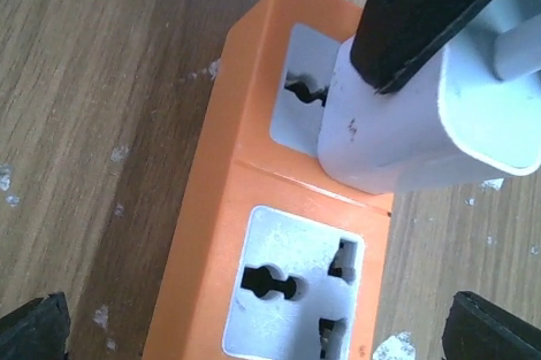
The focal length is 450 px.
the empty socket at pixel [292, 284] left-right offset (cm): 1 right
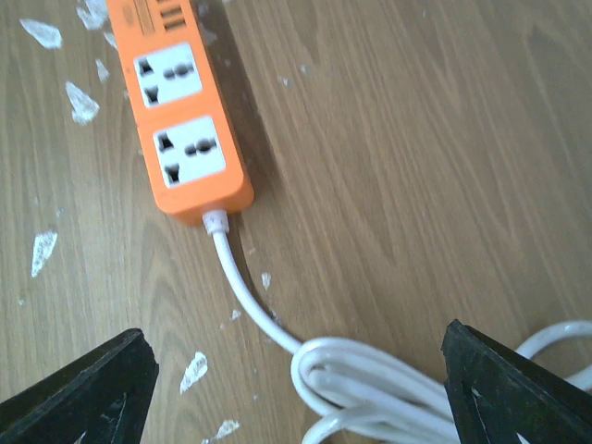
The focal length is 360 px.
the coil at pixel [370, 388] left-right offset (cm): 3 right
